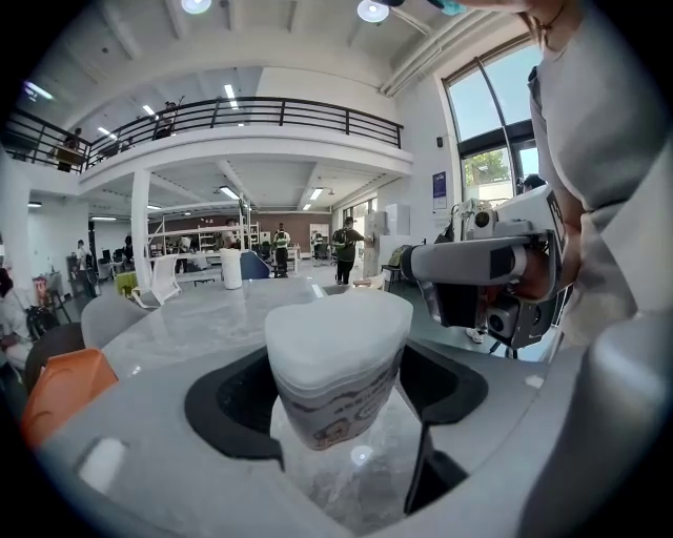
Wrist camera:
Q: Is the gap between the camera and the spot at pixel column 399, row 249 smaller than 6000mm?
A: Yes.
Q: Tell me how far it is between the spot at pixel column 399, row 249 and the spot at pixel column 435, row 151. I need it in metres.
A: Approx. 1.997m.
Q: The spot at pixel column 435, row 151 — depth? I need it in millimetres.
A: Approx. 2298mm.
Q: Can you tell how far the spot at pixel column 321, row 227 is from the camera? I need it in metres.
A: Approx. 5.706m.
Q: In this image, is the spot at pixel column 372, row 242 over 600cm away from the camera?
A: No.
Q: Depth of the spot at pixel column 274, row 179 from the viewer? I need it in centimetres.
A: Approx. 381.0cm.
